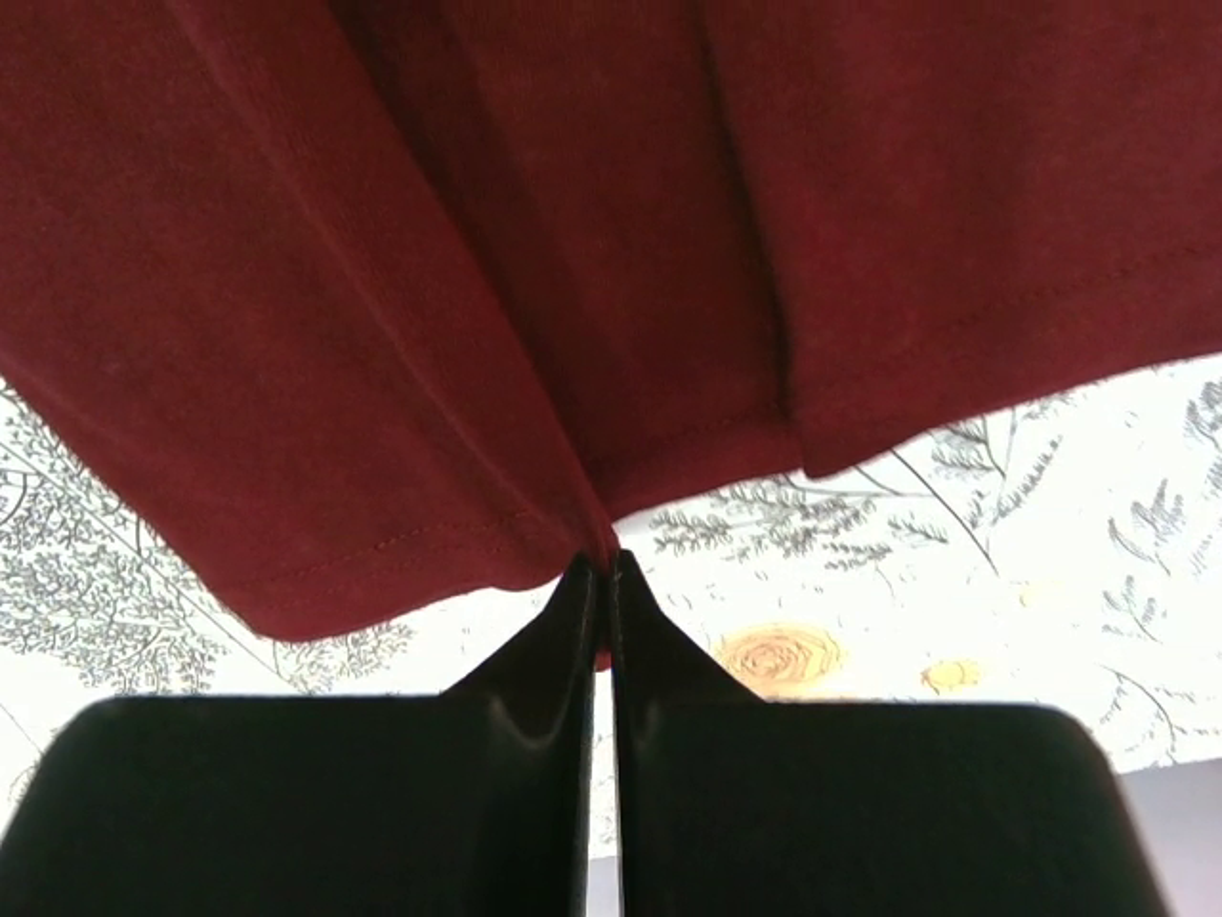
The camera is twelve centimetres above the table.
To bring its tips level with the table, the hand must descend two centimetres.
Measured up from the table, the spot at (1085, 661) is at zero centimetres.
